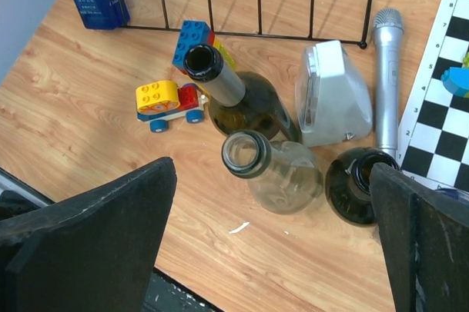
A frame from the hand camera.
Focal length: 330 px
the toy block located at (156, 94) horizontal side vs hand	left
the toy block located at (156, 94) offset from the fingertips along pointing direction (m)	0.253
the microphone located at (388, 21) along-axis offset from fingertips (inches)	13.6
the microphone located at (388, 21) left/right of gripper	right
